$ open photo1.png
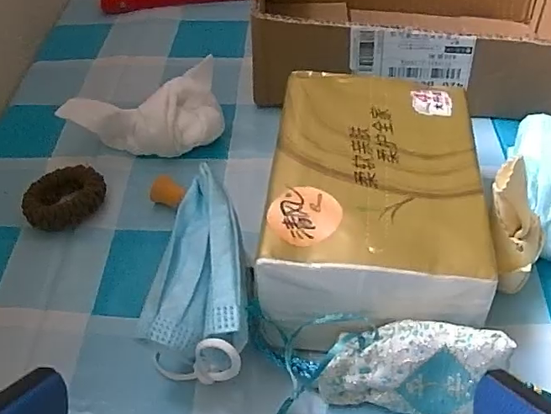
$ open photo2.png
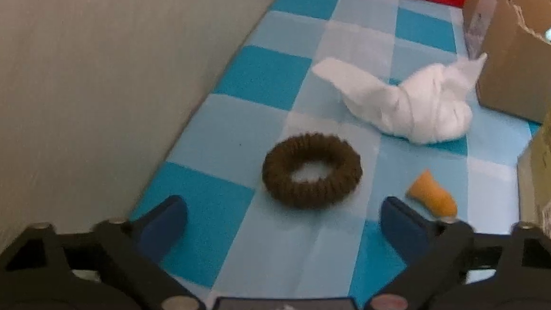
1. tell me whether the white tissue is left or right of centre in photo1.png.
Left.
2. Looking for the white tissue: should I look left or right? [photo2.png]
Right.
